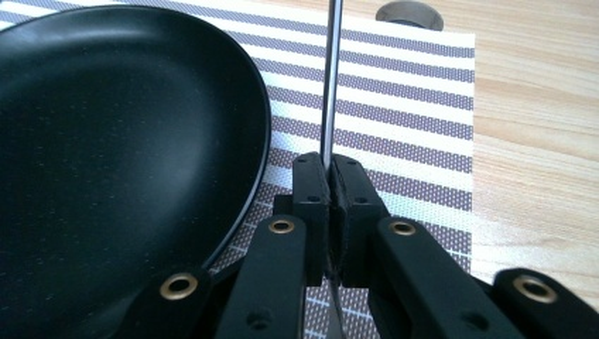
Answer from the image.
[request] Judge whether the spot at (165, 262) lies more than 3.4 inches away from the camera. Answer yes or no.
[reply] yes
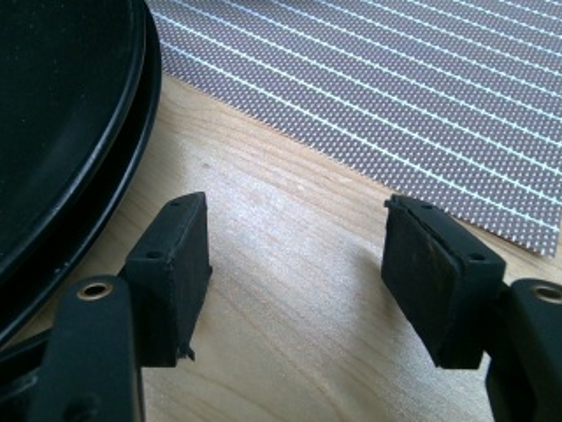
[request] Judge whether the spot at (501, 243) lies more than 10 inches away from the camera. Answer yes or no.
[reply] no
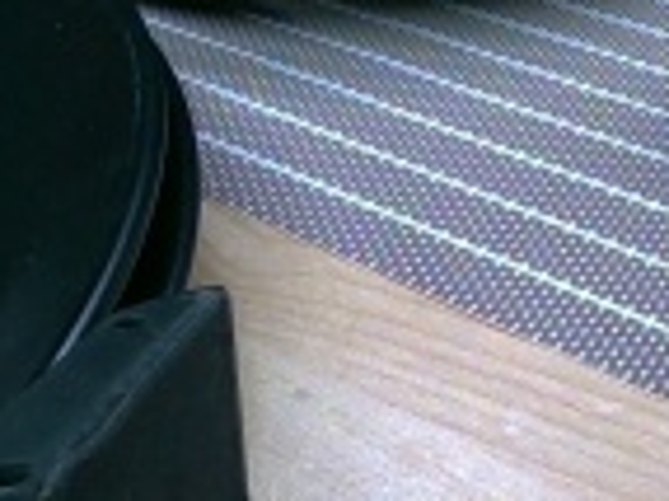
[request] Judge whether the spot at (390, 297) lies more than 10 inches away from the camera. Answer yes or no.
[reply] no
